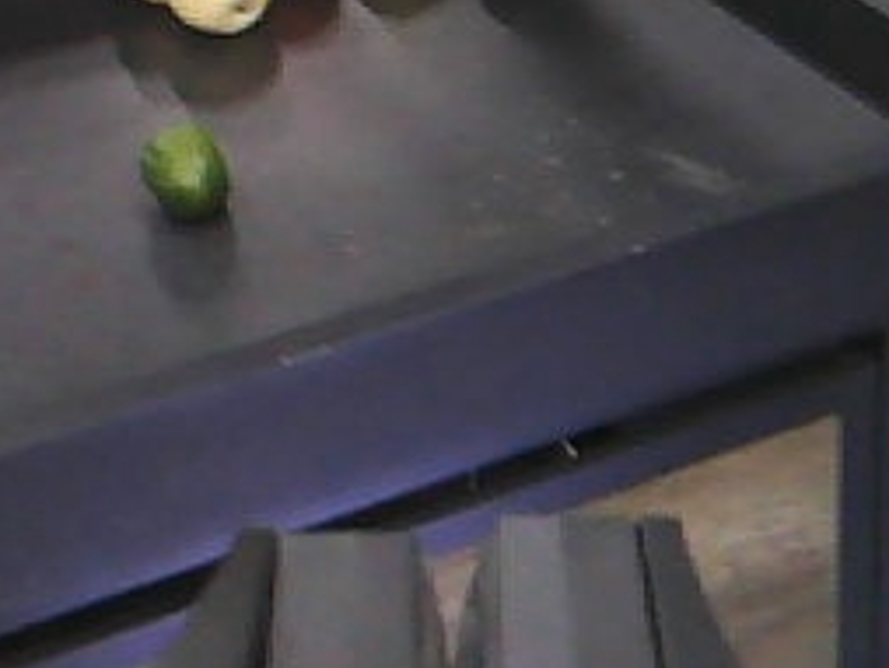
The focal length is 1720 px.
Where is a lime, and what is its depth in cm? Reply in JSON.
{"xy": [187, 169], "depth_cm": 104.7}
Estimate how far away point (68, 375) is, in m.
0.941
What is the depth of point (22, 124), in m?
1.208
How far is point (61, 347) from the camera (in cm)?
96.4
